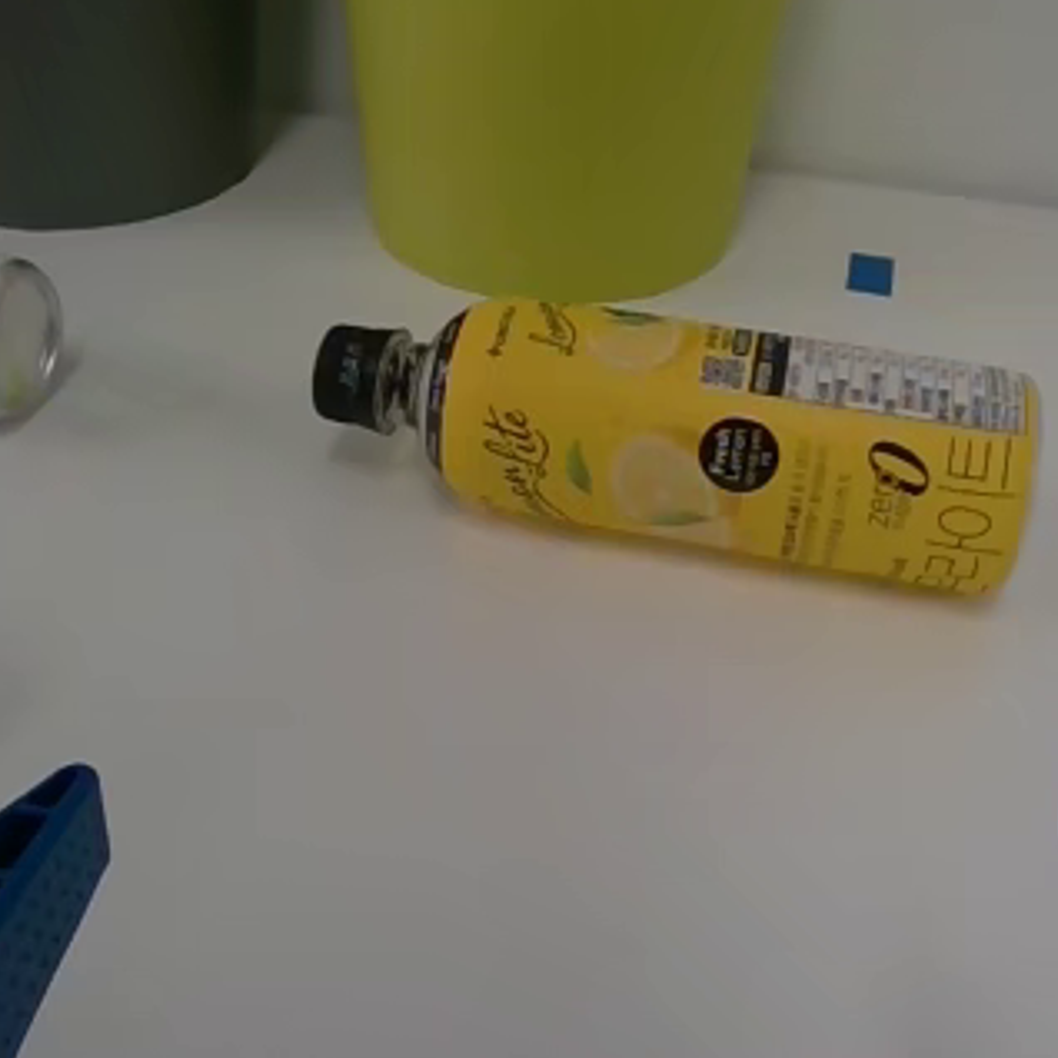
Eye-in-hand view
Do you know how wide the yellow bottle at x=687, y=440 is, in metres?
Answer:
0.063 m
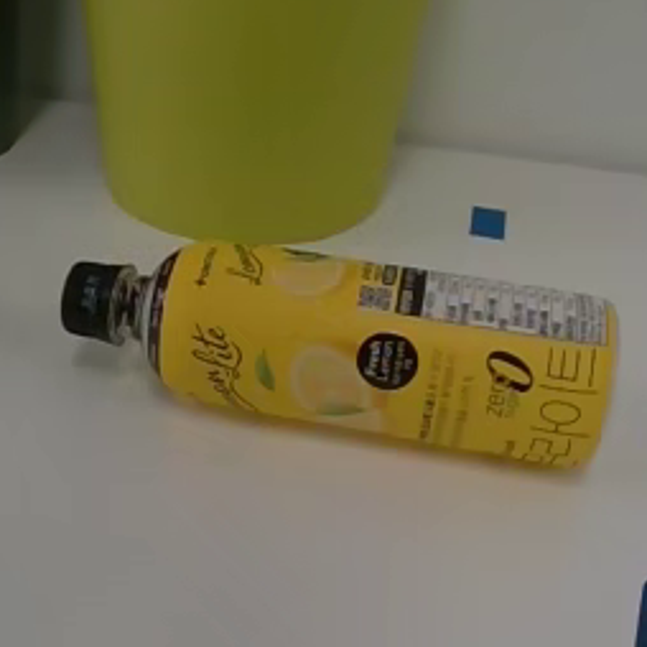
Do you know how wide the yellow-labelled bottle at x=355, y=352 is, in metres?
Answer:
0.061 m
